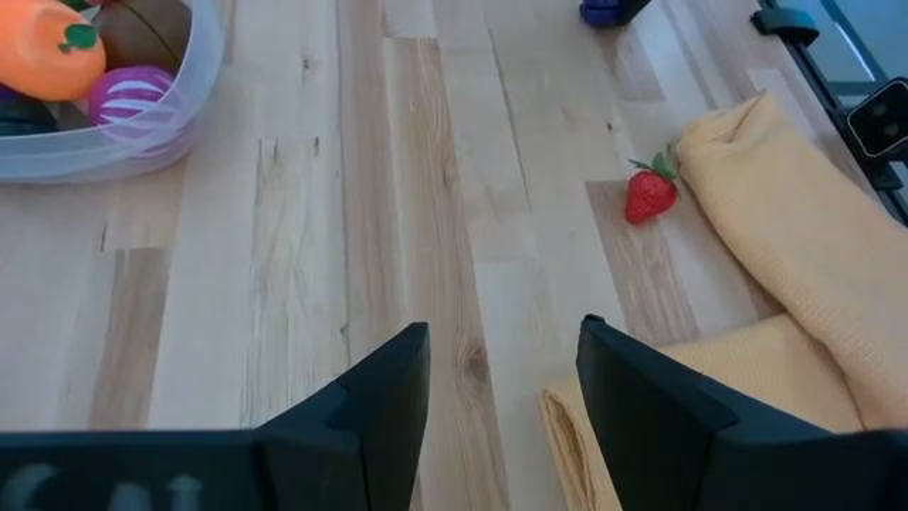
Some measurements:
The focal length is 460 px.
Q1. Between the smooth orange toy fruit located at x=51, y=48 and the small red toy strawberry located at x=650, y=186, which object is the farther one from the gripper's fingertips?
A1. The smooth orange toy fruit.

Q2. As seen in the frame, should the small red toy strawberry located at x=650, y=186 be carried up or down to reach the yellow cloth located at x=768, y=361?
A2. Down.

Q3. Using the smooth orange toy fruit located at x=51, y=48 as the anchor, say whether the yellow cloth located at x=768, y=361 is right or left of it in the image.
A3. Right.

